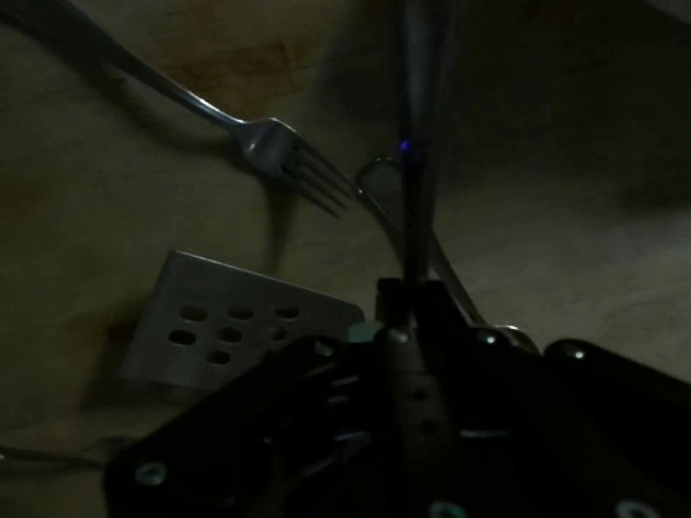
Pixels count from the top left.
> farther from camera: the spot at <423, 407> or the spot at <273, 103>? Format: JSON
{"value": "spot at <273, 103>"}
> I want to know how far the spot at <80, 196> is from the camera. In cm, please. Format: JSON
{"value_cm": 26.4}
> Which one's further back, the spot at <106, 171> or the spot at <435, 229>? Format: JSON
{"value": "spot at <435, 229>"}
